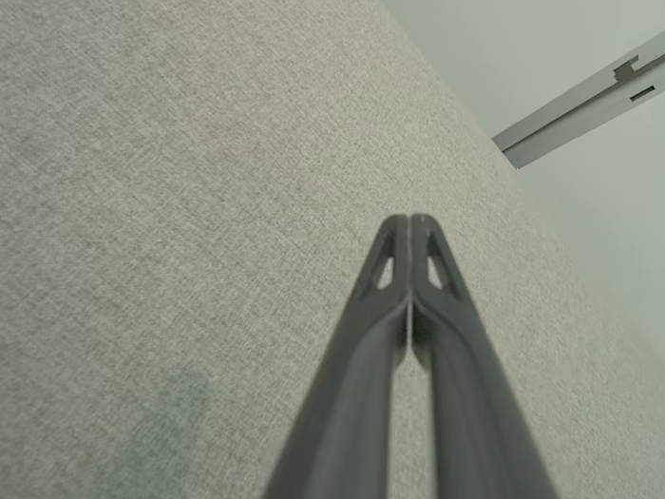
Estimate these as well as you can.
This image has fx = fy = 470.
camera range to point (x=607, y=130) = 64.8 cm
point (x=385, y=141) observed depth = 27.7 cm
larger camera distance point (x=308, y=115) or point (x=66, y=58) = Point (x=308, y=115)
